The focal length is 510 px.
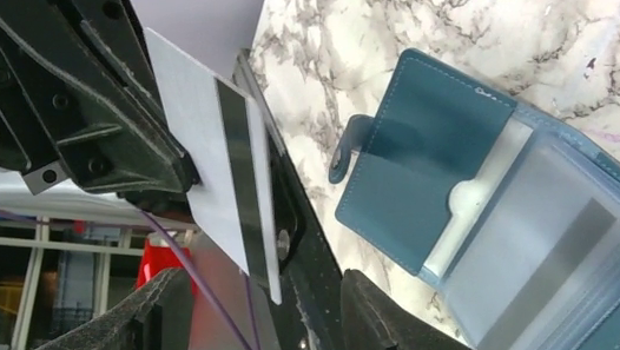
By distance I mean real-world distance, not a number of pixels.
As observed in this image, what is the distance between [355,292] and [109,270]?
105.17 inches

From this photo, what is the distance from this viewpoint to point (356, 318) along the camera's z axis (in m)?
0.112

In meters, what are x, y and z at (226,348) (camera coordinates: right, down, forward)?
(-0.108, 0.225, 0.645)

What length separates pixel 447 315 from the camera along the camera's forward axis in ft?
0.899

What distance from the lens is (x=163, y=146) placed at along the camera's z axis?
0.166 meters

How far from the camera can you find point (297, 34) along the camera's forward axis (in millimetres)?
547

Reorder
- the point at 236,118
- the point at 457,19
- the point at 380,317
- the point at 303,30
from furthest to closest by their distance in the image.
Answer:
the point at 303,30 → the point at 457,19 → the point at 236,118 → the point at 380,317

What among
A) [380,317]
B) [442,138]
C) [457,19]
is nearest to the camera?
[380,317]

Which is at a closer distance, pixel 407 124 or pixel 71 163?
pixel 71 163

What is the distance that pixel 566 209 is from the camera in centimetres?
19.9

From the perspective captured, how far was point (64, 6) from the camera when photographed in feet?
0.646

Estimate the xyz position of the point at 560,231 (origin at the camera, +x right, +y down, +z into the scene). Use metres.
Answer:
(0.096, 0.022, 0.199)

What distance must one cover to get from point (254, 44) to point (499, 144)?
1.717 feet

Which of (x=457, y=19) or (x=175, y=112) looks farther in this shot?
(x=457, y=19)

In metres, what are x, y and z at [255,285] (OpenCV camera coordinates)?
(-0.062, 0.124, 0.563)

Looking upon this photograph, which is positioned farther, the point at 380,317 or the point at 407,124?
the point at 407,124

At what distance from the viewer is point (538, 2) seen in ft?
0.810

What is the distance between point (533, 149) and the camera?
0.218 m

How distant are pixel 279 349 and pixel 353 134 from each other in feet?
0.945

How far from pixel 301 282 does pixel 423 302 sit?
0.178 metres

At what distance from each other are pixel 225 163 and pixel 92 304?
2.573 metres

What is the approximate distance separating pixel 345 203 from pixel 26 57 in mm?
173

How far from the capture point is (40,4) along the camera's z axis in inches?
7.45
